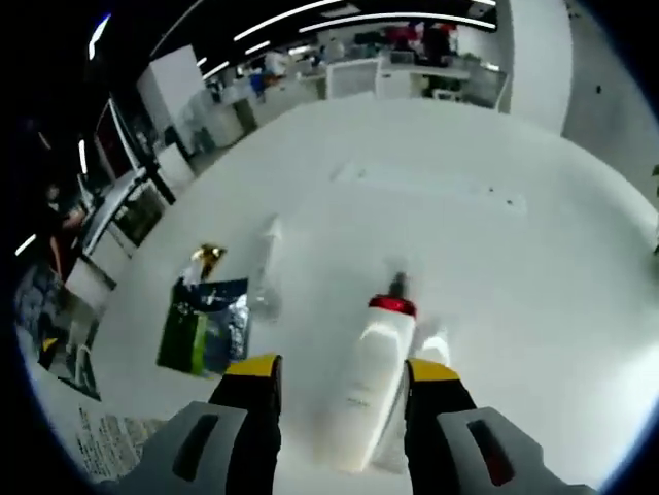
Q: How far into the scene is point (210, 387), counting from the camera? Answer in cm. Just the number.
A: 16.2
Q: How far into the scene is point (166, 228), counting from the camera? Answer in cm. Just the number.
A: 36.8
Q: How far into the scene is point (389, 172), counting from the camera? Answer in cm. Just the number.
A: 31.0
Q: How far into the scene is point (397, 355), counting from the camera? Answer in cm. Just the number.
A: 12.9
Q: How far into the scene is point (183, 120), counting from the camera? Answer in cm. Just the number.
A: 245.6
